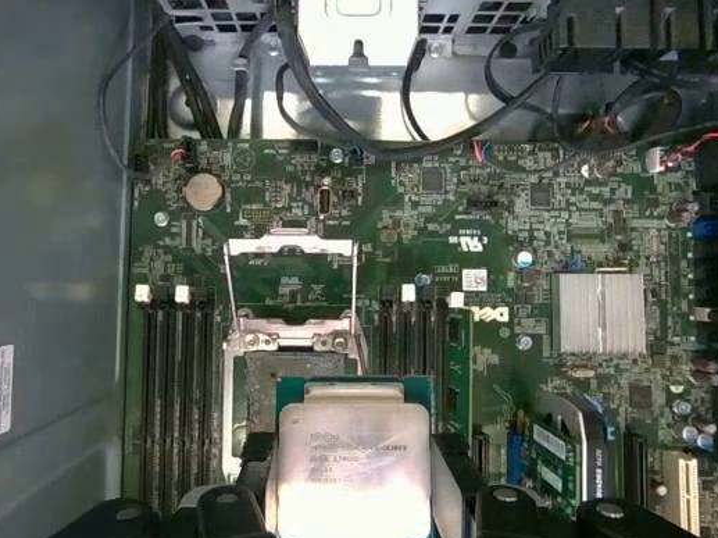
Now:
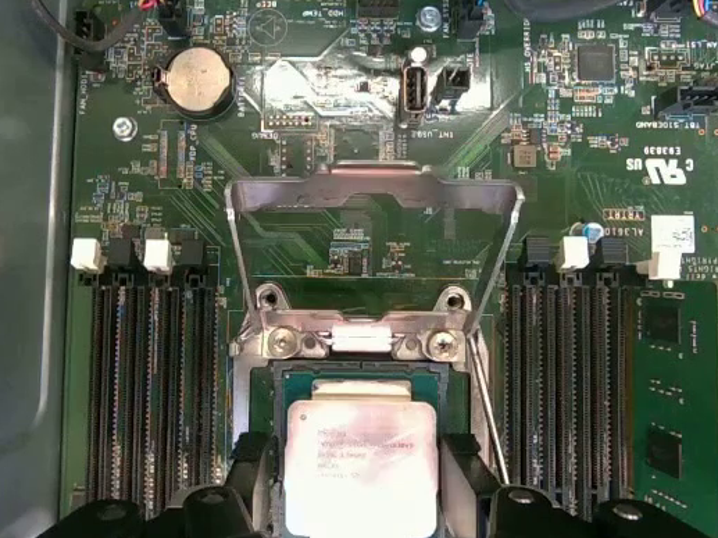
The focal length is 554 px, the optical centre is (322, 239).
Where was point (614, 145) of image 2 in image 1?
[442, 228]
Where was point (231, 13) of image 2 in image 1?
[222, 150]
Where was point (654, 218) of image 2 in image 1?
[464, 271]
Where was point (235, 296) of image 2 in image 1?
[225, 315]
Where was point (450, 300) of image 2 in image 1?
[345, 317]
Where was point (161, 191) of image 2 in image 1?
[182, 255]
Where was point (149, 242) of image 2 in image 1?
[177, 287]
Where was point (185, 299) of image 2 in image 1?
[196, 317]
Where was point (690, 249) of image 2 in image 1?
[484, 288]
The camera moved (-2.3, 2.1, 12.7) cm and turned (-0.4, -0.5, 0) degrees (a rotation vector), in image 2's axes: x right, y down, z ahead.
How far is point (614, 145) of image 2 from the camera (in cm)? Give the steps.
Same point in image 1: (442, 228)
Lens distortion: small
Corrected for the turn = (442, 228) rotated by (0.4, 0.5, 0) degrees = (447, 224)
Parallax in x = 447 - 614 = -167 px
Pixels from centre = 447 - 322 = 125 px
Depth = (focal length × move right - pixels from centre × move ahead) / parallax = (554 × (-2.3) - 125 × 12.7) / (-167) = (-1274.2 - 1587.5) / (-167) = -2861.7 / (-167) = 17.1 cm
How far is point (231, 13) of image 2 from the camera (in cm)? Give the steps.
Same point in image 1: (222, 150)
Lens distortion: small
Corrected for the turn = (222, 150) rotated by (0.4, 0.5, 0) degrees = (227, 146)
Parallax in y = 146 - 13 = 133 px
Pixels from centre = 146 - 239 = -93 px
Depth = (focal length × move down - pixels from centre × move ahead) / parallax = (554 × 2.1 - (-93) × 12.7) / 133 = (1163.4 - (-1181.1)) / 133 = 2344.5 / 133 = 17.6 cm
